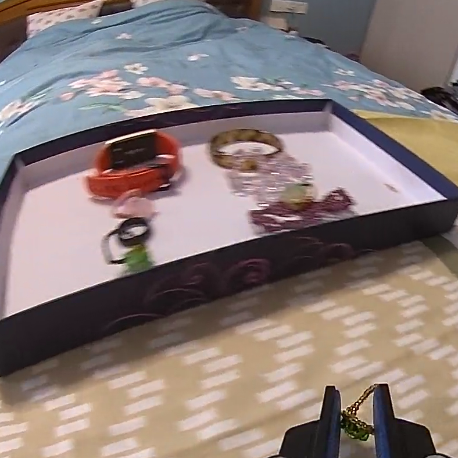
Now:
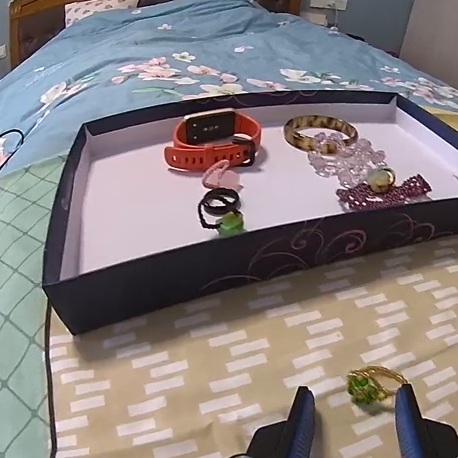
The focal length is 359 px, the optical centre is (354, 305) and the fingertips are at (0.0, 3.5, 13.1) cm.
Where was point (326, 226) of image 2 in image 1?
[222, 258]
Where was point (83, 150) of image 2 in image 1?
[13, 182]
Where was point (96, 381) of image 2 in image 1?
[15, 423]
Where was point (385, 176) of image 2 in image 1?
[302, 192]
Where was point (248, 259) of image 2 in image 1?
[142, 298]
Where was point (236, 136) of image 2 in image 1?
[159, 157]
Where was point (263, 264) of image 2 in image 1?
[158, 302]
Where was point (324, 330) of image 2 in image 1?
[221, 368]
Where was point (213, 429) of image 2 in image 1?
out of view
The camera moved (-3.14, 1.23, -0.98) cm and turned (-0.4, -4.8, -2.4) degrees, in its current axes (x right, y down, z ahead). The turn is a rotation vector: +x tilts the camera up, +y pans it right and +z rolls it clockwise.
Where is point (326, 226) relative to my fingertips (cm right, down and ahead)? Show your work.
In image 1: (222, 258)
Lens distortion: too large to triangulate
Depth by eye ≈ 15.8 cm
Right of the camera = (x - centre x) · depth / focal length = (326 - 354) · 15.8 / 359 = -1.2 cm
Down from the camera = (y - centre y) · depth / focal length = (226 - 305) · 15.8 / 359 = -3.5 cm
From the fingertips = (right, down, depth) - fingertips = (-1.2, -3.5, 15.8) - (0.0, 3.5, 13.1) = (-1.2, -7.0, 2.7) cm
Would the fingertips close on that exact spot? no
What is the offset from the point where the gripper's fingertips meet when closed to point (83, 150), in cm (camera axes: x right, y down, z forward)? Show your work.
In image 1: (13, 182)
Lens distortion: too large to triangulate
Depth by eye ≈ 18.7 cm
Right of the camera ≈ -19.8 cm
Down from the camera ≈ -11.3 cm
From the fingertips = (right, down, depth) - fingertips = (-19.8, -11.3, 18.7) - (0.0, 3.5, 13.1) = (-19.8, -14.8, 5.6) cm
Would the fingertips close on that exact spot? no
